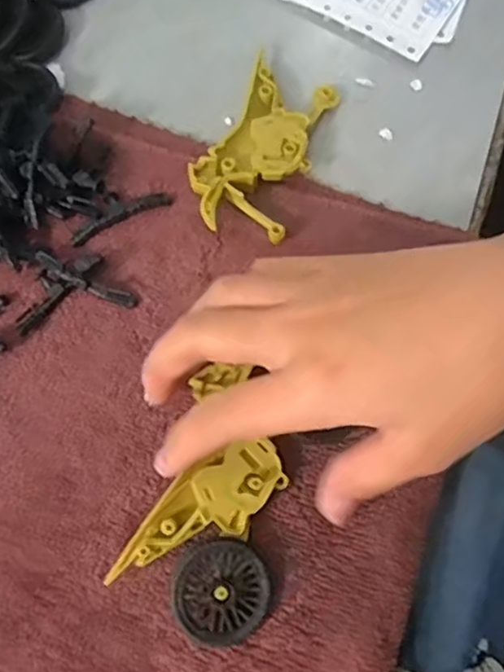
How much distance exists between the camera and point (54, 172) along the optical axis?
0.911 ft

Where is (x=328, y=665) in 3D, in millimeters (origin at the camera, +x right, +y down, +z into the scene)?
(29, 124, 235)

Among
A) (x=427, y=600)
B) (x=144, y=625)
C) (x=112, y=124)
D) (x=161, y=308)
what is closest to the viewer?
(x=144, y=625)

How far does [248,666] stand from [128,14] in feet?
1.063

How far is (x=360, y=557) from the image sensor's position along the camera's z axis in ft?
0.803

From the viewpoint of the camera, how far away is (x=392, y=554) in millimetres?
246

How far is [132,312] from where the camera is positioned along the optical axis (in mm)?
279

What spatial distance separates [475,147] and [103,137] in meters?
0.185

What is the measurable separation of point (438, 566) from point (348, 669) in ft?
0.614

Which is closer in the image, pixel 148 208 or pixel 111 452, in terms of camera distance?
pixel 111 452

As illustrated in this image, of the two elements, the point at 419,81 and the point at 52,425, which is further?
the point at 419,81

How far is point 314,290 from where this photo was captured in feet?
0.708

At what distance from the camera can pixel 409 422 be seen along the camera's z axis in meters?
0.195

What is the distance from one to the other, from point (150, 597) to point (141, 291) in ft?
0.420

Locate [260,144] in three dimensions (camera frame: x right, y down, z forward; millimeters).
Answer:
(4, -92, 294)

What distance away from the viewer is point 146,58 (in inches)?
12.97

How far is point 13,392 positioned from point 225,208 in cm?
12.6

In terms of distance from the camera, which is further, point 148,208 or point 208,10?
point 208,10

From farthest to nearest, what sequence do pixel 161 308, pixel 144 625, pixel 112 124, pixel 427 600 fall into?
pixel 427 600 → pixel 112 124 → pixel 161 308 → pixel 144 625

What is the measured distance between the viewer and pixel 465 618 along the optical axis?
0.380m

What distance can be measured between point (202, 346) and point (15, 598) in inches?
4.97

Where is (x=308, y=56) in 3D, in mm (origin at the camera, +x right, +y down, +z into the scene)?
(29, -146, 319)

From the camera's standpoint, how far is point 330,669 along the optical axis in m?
0.235
